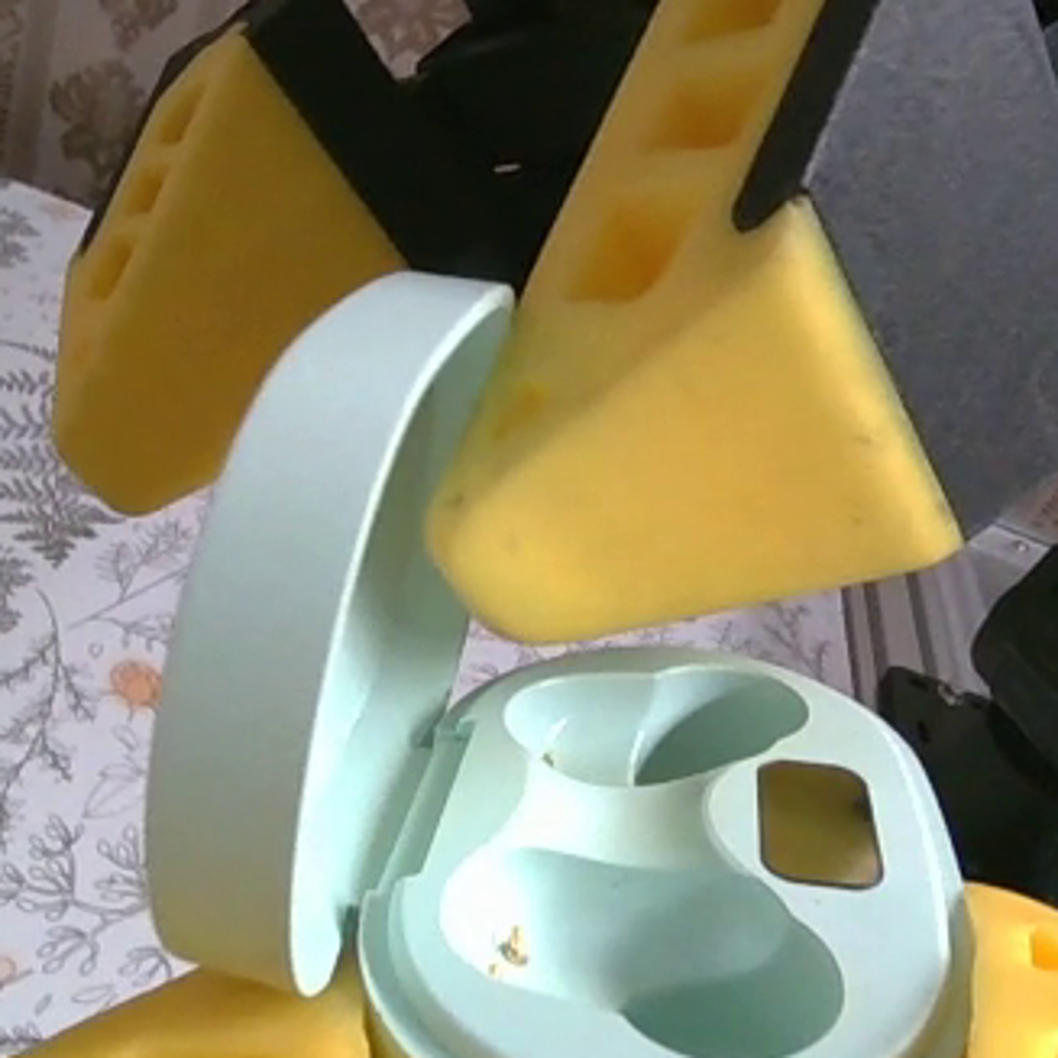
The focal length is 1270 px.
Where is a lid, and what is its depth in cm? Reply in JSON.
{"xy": [315, 655], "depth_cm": 6.7}
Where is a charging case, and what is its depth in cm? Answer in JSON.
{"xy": [645, 901], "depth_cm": 7.5}
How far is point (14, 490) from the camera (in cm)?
49.6
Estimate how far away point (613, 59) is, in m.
0.164
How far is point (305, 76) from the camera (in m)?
0.173
